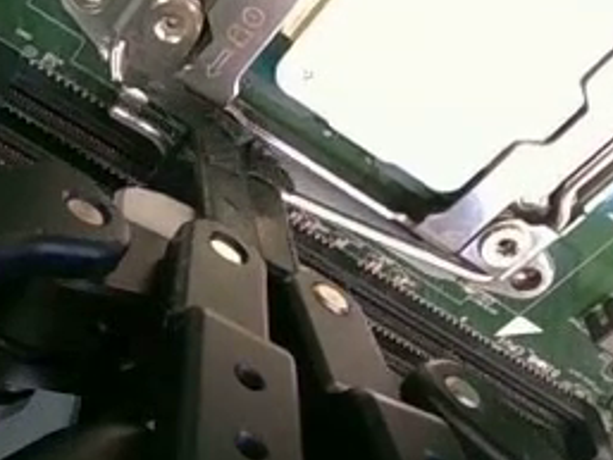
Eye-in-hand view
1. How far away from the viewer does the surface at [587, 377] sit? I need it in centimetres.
19.8
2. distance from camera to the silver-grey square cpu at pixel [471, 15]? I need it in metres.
0.142
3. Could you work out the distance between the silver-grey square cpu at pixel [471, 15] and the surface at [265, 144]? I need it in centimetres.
3.7
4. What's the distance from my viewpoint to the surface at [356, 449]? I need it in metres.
0.098
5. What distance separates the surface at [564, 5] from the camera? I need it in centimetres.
14.2
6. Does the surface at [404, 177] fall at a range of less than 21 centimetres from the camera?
Yep
